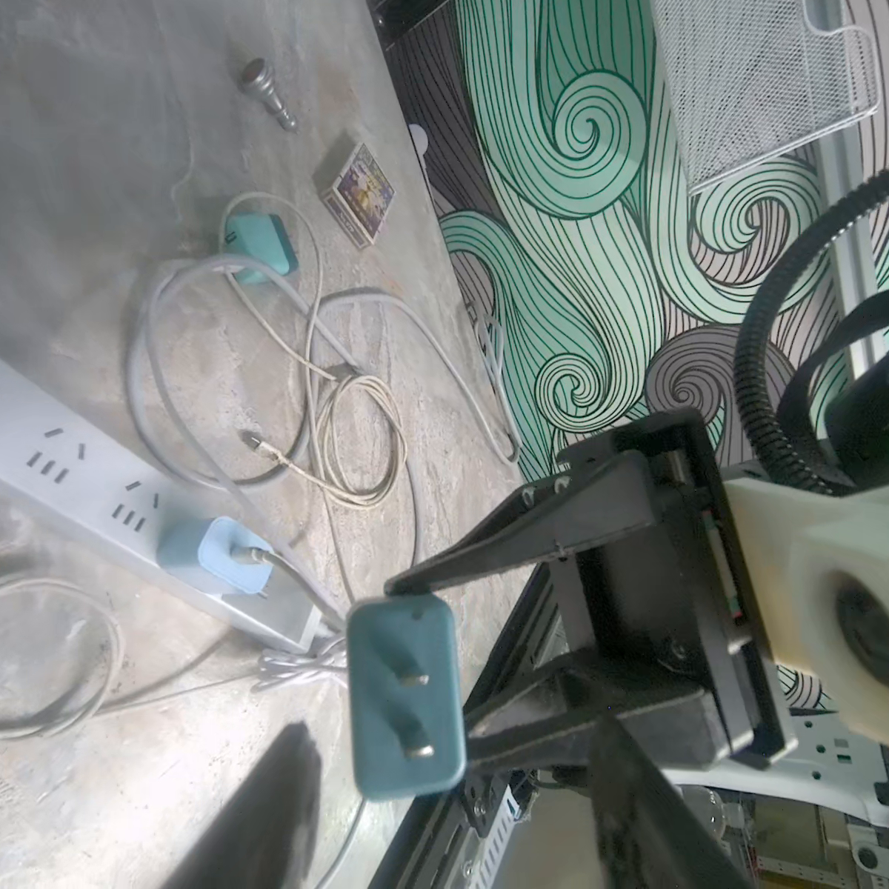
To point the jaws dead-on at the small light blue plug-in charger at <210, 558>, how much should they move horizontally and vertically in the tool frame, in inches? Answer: 4.8 inches to the left, 2.9 inches down.
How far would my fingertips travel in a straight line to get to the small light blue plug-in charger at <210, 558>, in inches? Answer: ~8.0 inches.
